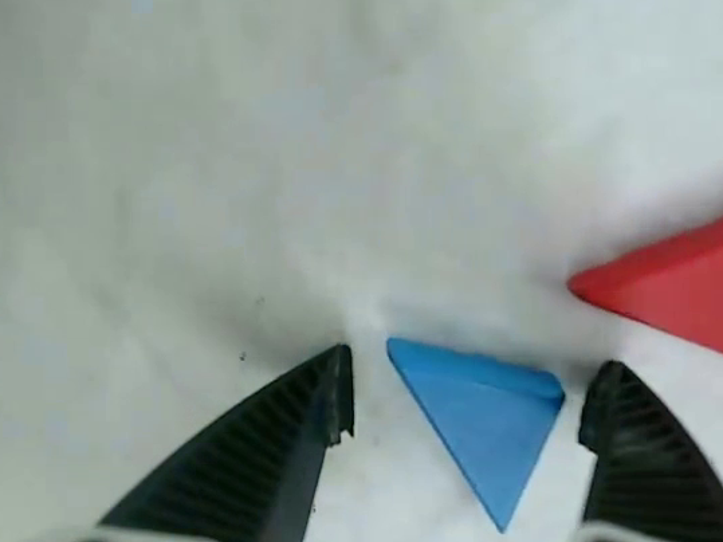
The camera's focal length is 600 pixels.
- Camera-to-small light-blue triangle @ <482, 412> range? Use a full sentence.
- As far as I can tell, the small light-blue triangle @ <482, 412> is 120 millimetres from the camera.
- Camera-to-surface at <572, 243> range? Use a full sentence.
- As far as I can tell, the surface at <572, 243> is 111 millimetres from the camera.
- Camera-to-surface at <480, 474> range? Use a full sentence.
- As far as I can tell, the surface at <480, 474> is 122 millimetres from the camera.
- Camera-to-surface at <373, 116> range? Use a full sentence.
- As far as I can tell, the surface at <373, 116> is 102 millimetres from the camera.
